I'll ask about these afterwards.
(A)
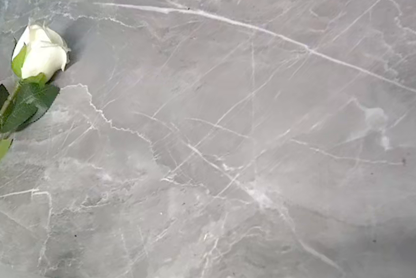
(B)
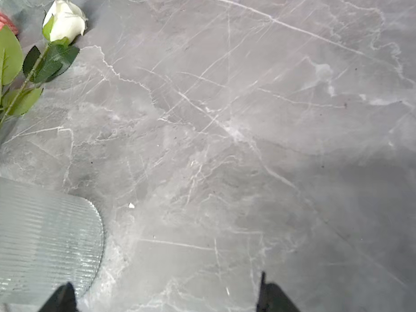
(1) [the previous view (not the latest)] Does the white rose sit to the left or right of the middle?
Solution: left
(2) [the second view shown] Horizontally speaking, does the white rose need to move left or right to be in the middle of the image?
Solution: right
